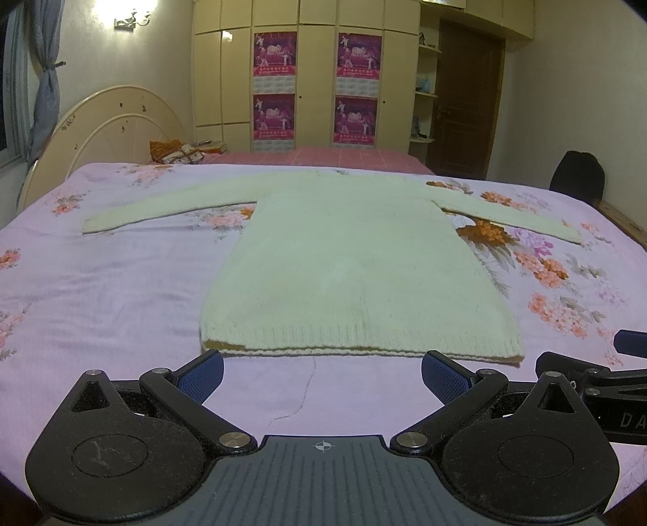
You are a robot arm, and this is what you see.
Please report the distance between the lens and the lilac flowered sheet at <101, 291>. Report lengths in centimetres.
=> 38.6
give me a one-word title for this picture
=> sweater
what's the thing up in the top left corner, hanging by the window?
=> it's a grey-blue curtain.
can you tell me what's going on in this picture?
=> a pale knitted sweater is laid out flat on a flowered bed, with black gripper jaws in the foreground and cupboards with posters behind.
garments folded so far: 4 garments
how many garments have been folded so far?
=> 4 garments have been folded so far.
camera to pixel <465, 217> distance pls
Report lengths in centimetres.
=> 65.4
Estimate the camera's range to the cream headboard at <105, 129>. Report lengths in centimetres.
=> 121.6
